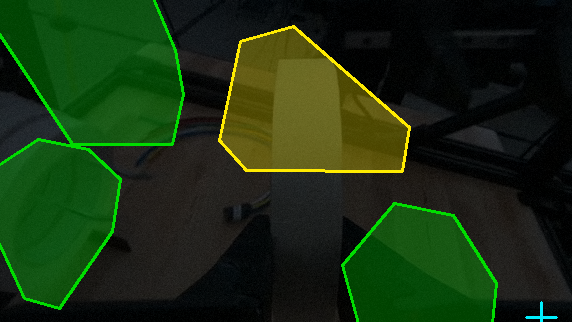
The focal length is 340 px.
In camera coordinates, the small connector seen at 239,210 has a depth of 43 cm.
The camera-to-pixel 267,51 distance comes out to 298 cm.
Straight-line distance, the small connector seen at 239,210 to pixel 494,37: 31 cm.
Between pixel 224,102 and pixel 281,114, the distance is 54 cm.
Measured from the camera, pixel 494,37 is 21 cm away.
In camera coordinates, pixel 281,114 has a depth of 10 cm.
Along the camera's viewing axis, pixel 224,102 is 61 cm out.
